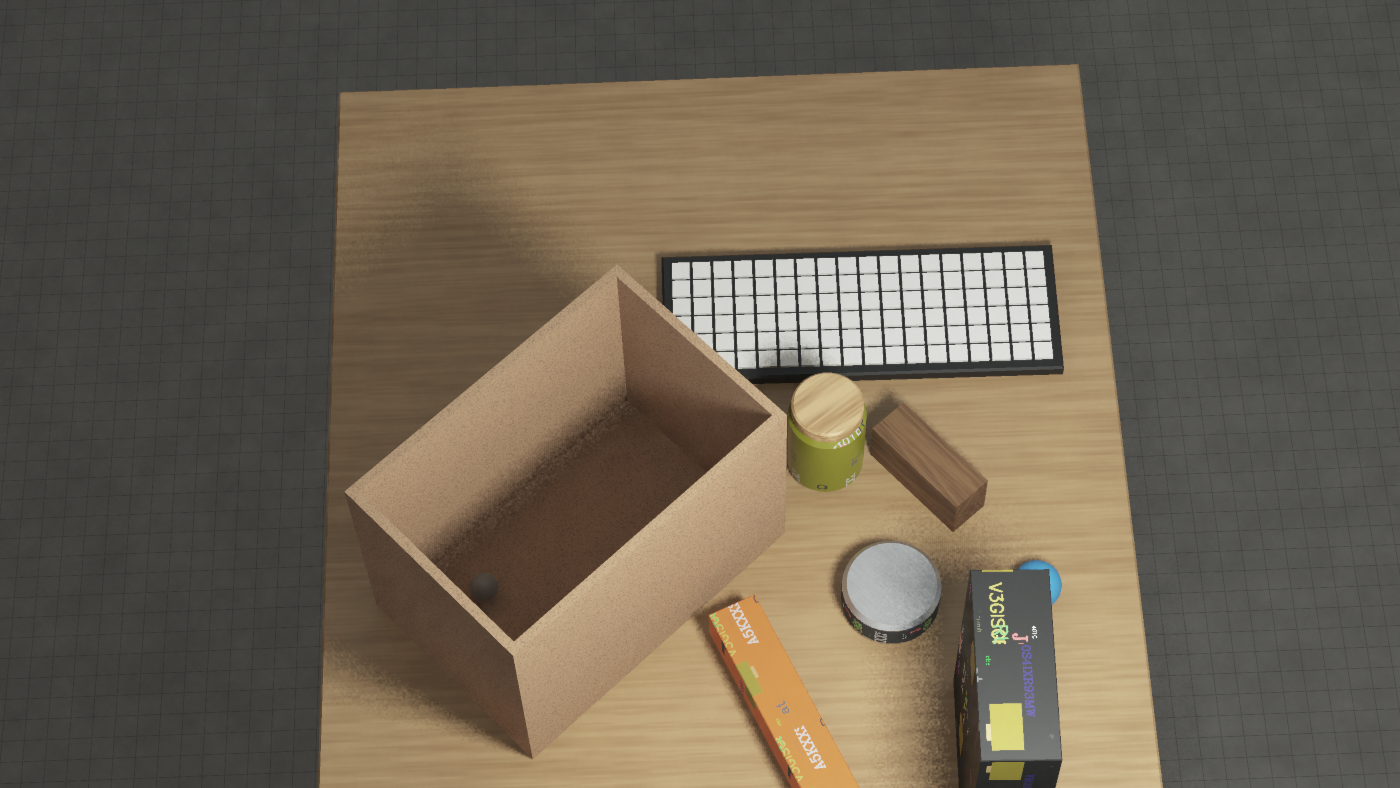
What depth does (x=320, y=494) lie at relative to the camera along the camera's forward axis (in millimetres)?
3576

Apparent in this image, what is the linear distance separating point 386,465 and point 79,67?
5.716 ft

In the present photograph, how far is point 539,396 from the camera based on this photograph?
96.33 inches

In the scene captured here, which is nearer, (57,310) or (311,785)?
(311,785)

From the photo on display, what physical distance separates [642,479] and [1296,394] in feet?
4.364

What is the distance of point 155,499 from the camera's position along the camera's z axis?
3577 millimetres

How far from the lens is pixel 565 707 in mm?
2409

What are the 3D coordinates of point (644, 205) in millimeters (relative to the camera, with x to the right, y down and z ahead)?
(-52, -175, 2694)

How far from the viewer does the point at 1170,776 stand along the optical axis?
338.0 centimetres

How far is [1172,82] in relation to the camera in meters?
3.844

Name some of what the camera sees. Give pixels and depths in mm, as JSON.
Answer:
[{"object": "block", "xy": [928, 467], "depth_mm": 2504}, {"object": "keyboard", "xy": [873, 312], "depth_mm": 2615}]

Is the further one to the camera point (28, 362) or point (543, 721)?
point (28, 362)

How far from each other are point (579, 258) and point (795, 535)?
0.345 meters

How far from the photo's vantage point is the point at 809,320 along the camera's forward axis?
2613 millimetres

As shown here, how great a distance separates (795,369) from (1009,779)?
510 mm

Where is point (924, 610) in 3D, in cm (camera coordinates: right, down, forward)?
(19.0, 18.4, 245.5)

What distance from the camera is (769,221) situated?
8.803 ft

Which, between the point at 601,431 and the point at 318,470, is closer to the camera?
the point at 601,431
